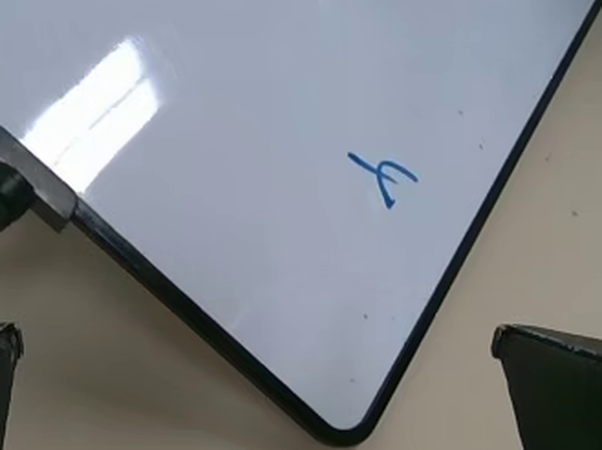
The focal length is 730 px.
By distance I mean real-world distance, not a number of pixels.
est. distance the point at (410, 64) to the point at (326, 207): 7.4 cm.
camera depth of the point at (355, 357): 21.9 cm.
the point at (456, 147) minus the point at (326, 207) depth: 4.0 cm.
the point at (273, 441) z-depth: 21.3 cm.
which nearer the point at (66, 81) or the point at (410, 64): The point at (66, 81).
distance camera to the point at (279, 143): 23.0 cm.
